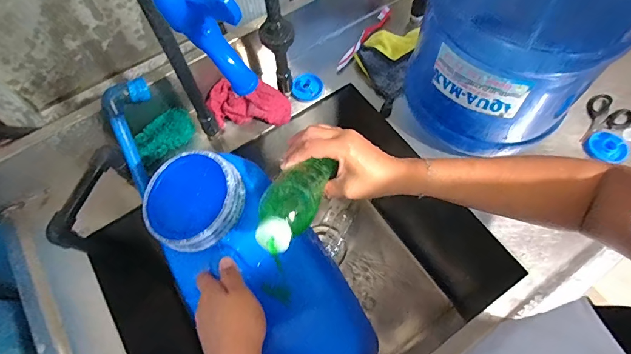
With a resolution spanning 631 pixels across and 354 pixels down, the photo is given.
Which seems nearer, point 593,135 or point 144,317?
point 144,317

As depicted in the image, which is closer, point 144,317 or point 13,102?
point 144,317

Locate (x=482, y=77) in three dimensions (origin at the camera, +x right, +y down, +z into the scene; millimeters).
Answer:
(202, -120, 449)

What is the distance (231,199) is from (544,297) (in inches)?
17.23

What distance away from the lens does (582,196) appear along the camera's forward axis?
0.381 metres

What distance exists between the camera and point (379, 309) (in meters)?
0.840

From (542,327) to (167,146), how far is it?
563 mm

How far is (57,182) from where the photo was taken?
62.7 centimetres

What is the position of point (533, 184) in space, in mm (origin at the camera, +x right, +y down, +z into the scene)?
(229, 8, 389)

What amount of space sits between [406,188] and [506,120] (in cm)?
19.7

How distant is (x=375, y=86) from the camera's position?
67.4cm

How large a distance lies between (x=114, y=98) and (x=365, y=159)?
0.380 metres

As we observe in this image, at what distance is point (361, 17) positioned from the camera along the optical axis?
76.9cm

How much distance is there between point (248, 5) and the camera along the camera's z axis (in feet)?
1.984

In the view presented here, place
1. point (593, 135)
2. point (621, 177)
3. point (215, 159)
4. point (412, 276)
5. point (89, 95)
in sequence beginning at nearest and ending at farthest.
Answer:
point (621, 177) < point (215, 159) < point (593, 135) < point (89, 95) < point (412, 276)

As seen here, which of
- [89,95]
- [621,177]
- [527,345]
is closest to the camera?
[527,345]

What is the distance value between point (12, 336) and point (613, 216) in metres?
0.985

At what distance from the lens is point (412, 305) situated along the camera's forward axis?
2.752 ft

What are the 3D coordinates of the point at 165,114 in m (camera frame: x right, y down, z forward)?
(-0.251, -0.105, 0.618)

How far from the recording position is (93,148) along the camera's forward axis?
2.063 ft

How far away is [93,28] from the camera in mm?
601

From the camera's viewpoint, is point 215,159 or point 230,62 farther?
point 215,159

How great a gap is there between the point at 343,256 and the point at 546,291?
0.445m
